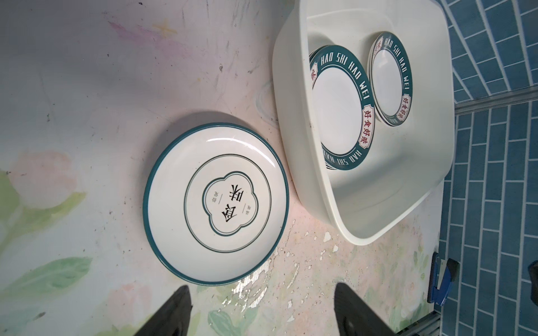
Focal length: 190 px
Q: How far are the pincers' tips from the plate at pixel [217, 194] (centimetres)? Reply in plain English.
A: The fingertips are 15.5 cm from the plate at pixel [217, 194].
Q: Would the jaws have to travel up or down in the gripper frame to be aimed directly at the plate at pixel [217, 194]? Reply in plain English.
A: In the gripper's own frame, pointing straight at the plate at pixel [217, 194] requires the gripper to move down.
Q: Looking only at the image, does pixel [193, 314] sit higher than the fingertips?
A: No.
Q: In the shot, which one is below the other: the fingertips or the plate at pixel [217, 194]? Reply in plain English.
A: In the shot, the fingertips are below the plate at pixel [217, 194].
